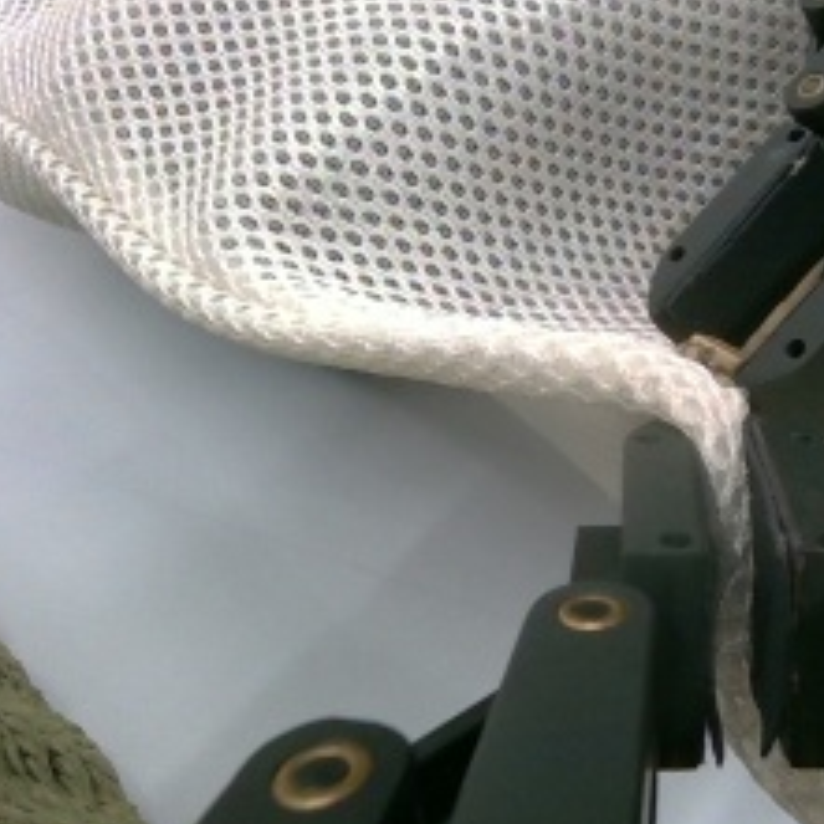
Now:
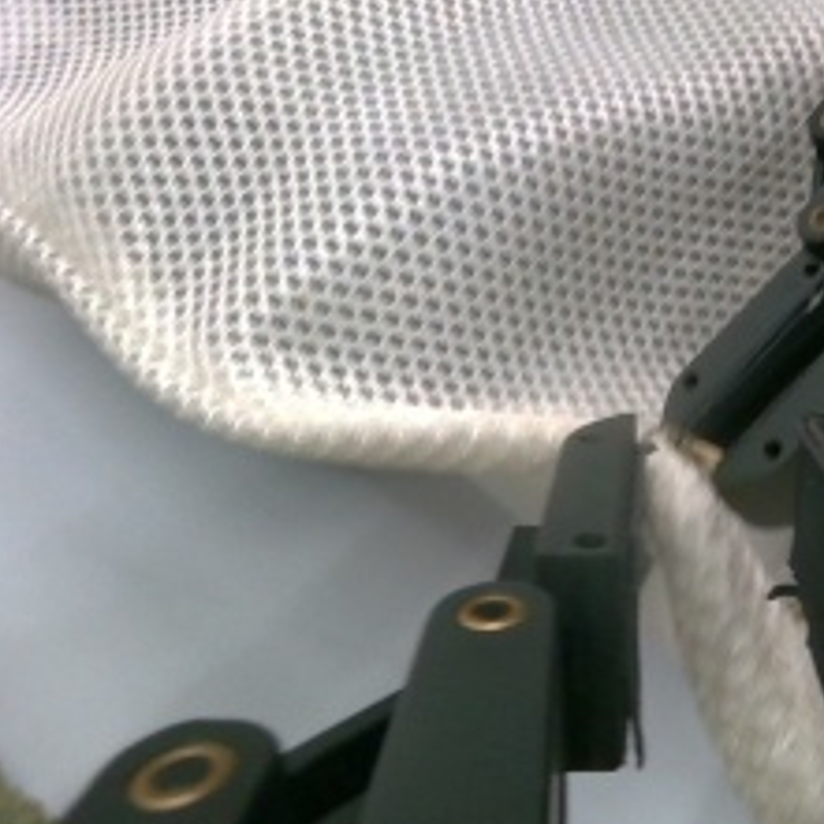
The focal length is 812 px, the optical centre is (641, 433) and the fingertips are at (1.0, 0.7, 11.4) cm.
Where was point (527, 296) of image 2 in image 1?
[535, 177]
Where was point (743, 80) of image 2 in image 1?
out of view
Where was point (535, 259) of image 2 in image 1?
[543, 136]
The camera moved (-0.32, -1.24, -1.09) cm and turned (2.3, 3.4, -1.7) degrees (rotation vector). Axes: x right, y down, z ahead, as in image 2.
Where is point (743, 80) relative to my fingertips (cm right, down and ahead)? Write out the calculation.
Match in image 1: out of view, so can't triangulate
Estimated depth ≈ 17.9 cm
Right of the camera = (x - centre x) * depth / focal length = (743 - 641) * 17.9 / 812 = 2.2 cm
Down from the camera = (y - centre y) * depth / focal length = (80 - 433) * 17.9 / 812 = -7.8 cm
From the fingertips = (right, down, depth) - fingertips = (2.2, -7.8, 17.9) - (1.0, 0.7, 11.4) = (1.2, -8.5, 6.5) cm
Between the fingers? no
